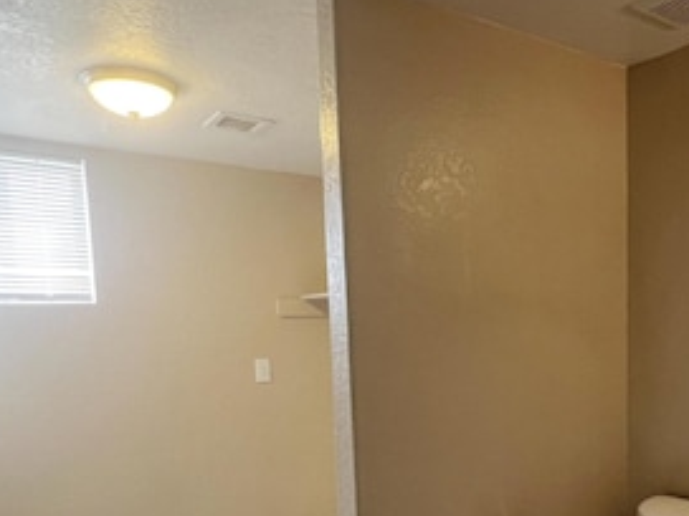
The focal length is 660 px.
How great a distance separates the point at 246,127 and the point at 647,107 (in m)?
1.50

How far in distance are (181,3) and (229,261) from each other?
5.33 ft

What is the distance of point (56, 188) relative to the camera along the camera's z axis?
10.2ft

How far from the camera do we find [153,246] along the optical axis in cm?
320

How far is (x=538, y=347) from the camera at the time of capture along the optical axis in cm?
181

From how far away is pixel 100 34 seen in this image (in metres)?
2.05

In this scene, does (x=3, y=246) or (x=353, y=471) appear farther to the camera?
(x=3, y=246)

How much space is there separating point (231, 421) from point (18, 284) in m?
1.02

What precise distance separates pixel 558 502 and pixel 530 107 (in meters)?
1.14

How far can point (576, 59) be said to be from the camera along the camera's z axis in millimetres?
1967

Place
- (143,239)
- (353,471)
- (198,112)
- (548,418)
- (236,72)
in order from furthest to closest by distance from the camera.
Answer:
(143,239), (198,112), (236,72), (548,418), (353,471)

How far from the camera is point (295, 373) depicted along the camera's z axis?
136 inches

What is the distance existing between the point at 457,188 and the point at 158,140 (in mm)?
1660

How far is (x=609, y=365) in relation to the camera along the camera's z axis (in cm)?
193

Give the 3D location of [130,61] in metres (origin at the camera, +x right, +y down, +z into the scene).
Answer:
(-0.57, -0.52, 2.22)

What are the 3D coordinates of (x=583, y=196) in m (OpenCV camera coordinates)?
(0.73, -0.18, 1.94)

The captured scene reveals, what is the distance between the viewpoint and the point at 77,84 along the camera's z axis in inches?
96.2

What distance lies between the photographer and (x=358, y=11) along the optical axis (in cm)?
167

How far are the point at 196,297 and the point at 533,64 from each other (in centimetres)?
195

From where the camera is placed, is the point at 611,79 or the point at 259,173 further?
the point at 259,173

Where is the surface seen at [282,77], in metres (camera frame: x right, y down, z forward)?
(-0.15, -0.52, 2.26)

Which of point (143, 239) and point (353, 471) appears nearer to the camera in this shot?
point (353, 471)

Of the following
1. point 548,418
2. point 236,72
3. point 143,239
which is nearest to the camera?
point 548,418
